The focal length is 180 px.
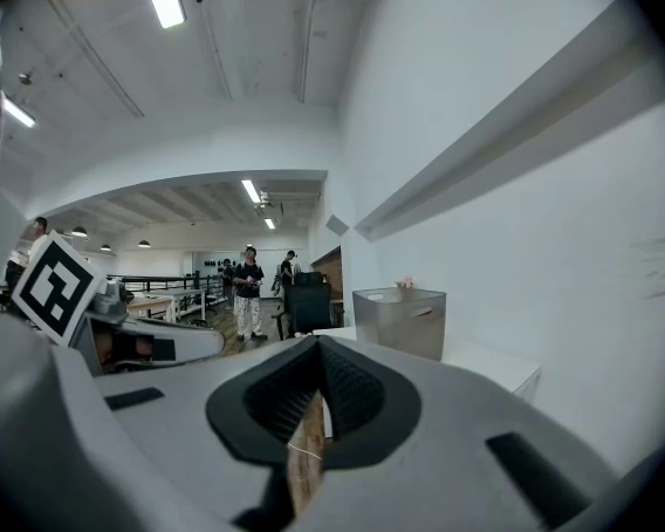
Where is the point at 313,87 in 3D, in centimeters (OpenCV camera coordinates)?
(-17.3, -194.5, 137.8)

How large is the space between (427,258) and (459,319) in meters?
0.33

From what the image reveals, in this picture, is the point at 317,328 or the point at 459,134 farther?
the point at 317,328

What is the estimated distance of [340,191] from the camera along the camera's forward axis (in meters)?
1.58

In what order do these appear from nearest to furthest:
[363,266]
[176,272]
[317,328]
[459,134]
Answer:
[459,134], [363,266], [317,328], [176,272]

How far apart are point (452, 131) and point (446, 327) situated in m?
0.79

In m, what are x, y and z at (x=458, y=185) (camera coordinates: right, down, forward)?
(0.526, -0.318, 0.610)

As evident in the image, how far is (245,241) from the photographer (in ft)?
15.90

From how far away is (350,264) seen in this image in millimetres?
1605

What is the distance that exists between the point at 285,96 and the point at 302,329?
2795mm

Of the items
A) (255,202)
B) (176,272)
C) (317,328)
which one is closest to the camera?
(317,328)

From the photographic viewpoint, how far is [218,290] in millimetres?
4770

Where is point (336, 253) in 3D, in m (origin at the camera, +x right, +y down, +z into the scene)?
(0.072, -0.209, 3.005)

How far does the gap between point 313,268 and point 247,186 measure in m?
3.11

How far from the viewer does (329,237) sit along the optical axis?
2.86m

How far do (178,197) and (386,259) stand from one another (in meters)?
5.11

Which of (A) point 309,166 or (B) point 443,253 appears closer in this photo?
(B) point 443,253

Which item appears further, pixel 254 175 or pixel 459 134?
pixel 254 175

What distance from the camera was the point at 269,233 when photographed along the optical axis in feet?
16.48

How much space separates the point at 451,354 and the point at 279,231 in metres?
5.16

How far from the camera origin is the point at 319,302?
195.3 cm

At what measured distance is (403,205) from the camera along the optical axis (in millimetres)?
1022

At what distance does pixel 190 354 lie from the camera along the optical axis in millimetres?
118
